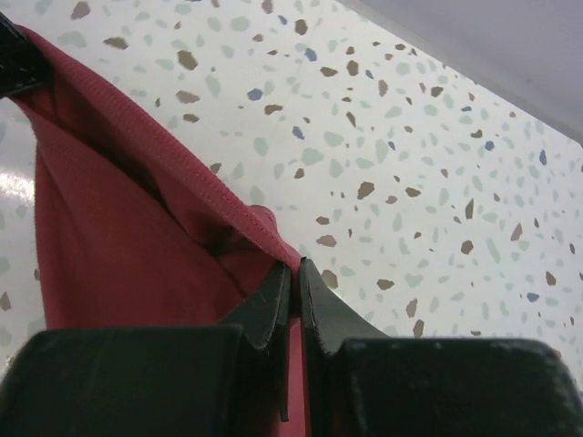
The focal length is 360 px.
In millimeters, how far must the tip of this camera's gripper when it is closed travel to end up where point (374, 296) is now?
236

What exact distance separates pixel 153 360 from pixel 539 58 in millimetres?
543

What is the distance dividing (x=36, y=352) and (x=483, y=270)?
44.9cm

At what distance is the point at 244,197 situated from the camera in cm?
33.7

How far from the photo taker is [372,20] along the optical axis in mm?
414

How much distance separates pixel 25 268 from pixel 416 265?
1.171 ft

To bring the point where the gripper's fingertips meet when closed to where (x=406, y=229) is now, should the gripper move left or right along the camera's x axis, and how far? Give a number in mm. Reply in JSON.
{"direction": "right", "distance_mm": 118}

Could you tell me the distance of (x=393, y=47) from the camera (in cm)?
41.7

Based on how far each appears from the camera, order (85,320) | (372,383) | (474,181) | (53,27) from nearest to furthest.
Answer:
1. (372,383)
2. (85,320)
3. (53,27)
4. (474,181)

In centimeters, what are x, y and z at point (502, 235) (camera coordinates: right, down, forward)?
(24.5, 1.4, 42.8)

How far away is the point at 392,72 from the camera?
1.350 feet

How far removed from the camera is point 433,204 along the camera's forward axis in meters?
0.40

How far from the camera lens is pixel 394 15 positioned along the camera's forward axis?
1.383 ft

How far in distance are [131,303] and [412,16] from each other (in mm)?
432

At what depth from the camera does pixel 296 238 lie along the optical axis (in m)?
0.35

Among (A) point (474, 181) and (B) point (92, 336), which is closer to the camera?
(B) point (92, 336)

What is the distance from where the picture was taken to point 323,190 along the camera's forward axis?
14.33 inches

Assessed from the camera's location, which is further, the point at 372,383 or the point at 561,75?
the point at 561,75

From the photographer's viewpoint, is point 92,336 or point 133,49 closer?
point 92,336

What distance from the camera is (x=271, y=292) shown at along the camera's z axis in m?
0.10

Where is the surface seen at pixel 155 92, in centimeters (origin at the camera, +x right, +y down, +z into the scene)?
(-13.2, -12.1, 32.6)

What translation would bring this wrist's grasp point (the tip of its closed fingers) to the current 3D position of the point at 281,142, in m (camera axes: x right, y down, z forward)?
(-0.015, -0.099, 0.208)

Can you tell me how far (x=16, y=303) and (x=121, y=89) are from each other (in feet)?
0.65

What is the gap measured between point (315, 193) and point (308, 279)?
25.1cm

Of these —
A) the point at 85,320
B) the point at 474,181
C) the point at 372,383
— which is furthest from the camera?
the point at 474,181

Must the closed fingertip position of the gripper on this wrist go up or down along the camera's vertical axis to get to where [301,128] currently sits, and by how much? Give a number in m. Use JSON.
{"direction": "up", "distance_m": 0.115}

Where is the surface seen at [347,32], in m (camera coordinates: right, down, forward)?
(0.055, -0.216, 0.401)
